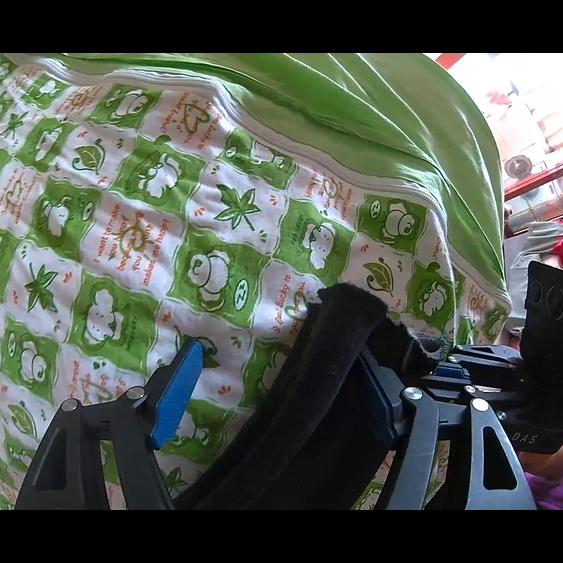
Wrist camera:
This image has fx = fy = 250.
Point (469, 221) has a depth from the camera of 18.0 cm.
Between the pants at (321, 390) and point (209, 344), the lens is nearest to the pants at (321, 390).
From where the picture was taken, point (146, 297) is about 10.5 cm away.
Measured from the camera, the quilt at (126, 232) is 10.3 cm away.
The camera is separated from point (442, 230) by 14.8 cm.
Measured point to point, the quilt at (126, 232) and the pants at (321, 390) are 11.2 cm apart.
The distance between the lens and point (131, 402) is 6.7 cm.
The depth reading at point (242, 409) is 11.4 cm.
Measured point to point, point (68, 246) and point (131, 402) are 8.4 cm apart.
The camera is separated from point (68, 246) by 9.1 cm.
